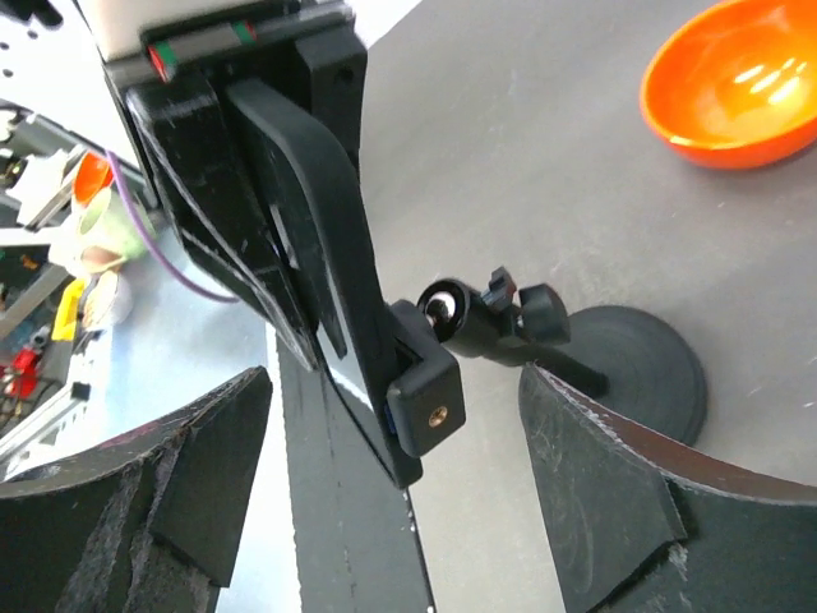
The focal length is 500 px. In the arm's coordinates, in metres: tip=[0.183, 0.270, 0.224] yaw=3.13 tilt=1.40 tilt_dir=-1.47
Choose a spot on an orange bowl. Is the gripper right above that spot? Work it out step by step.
Orange bowl: pixel (728, 86)
Spot straight below the gripper: (406, 384)
Gap right in the image ≈ 0.137 m
Gap up in the image ≈ 0.222 m
Image right, in the arm's axes = (cos(yaw), sin(yaw)) = (cos(3.13), sin(3.13)) = (-1.000, 0.012)
Image up, in the arm's axes = (-sin(yaw), cos(yaw)) = (-0.012, -1.000)
Move = gap right · image right + gap up · image up = 0.137 · (-1.000, 0.012) + 0.222 · (-0.012, -1.000) = (-0.140, -0.220) m
New position = tip + move = (0.183, 0.270) + (-0.140, -0.220) = (0.043, 0.050) m
Length of the move = √((-0.140)² + (-0.220)²) = 0.261 m
Lined up (within 0.02 m)? 0.261 ≥ 0.02, so no
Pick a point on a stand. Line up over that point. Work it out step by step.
Stand: pixel (619, 356)
Spot straight below the gripper: (406, 384)
Gap right in the image ≈ 0.034 m
Gap up in the image ≈ 0.070 m
Image right, in the arm's axes = (cos(yaw), sin(yaw)) = (cos(3.13), sin(3.13)) = (-1.000, 0.012)
Image up, in the arm's axes = (-sin(yaw), cos(yaw)) = (-0.012, -1.000)
Move = gap right · image right + gap up · image up = 0.034 · (-1.000, 0.012) + 0.070 · (-0.012, -1.000) = (-0.035, -0.070) m
New position = tip + move = (0.183, 0.270) + (-0.035, -0.070) = (0.148, 0.200) m
Length of the move = √((-0.035)² + (-0.070)²) = 0.078 m
Lined up before moving (within 0.02 m)? 0.078 ≥ 0.02, so no
